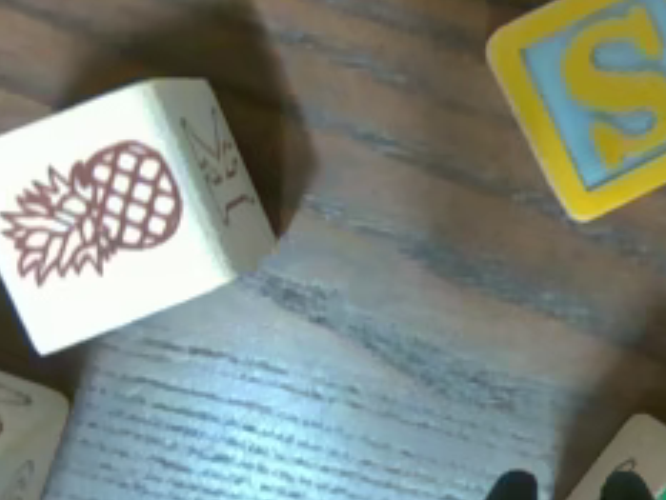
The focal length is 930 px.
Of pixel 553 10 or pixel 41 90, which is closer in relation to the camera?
pixel 553 10

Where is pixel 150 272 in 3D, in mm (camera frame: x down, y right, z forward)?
(3, -24, 138)

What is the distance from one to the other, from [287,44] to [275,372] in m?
0.06

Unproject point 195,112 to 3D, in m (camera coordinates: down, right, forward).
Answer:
(-0.021, -0.020, 0.147)

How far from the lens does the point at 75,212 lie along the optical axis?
13.9cm

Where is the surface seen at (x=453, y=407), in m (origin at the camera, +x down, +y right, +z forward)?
(0.028, 0.022, 0.168)

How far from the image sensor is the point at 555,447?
0.17m

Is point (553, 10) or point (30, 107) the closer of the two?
point (553, 10)

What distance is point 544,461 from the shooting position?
16.7cm

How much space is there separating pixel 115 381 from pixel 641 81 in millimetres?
105

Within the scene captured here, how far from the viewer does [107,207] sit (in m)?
0.14

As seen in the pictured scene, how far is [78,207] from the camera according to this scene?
138mm

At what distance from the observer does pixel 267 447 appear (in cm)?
17.4

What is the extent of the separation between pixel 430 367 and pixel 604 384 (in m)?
0.03

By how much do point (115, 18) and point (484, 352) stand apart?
3.30 inches

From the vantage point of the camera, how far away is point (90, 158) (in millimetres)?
137

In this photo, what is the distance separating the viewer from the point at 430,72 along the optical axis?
6.22 inches

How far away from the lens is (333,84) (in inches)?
6.33

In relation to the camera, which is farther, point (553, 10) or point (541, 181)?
point (541, 181)

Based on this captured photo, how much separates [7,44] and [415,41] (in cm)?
6.7

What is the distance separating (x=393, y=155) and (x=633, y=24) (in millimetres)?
52
